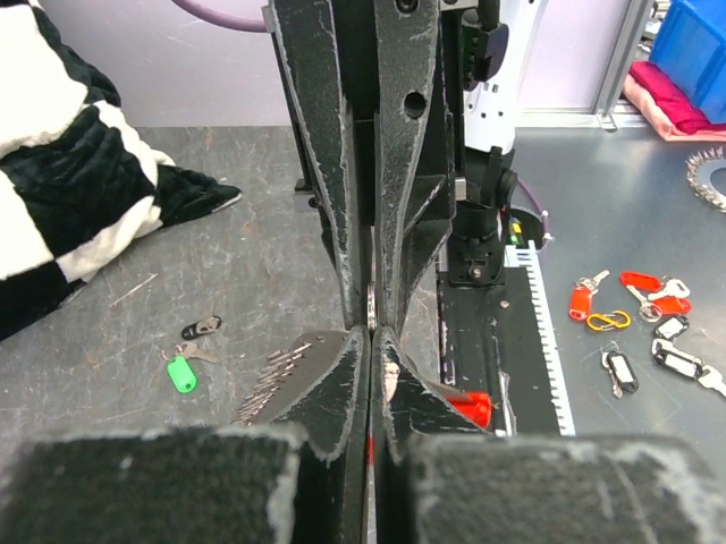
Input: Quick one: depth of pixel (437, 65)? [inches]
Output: 6.5 in.
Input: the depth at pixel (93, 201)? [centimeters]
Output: 59.1 cm.
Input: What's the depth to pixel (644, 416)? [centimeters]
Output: 48.8 cm.
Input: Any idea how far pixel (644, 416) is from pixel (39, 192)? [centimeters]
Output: 69.1 cm.
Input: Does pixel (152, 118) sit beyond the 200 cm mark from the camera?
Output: No.
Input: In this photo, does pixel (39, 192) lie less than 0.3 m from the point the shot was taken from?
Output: No.
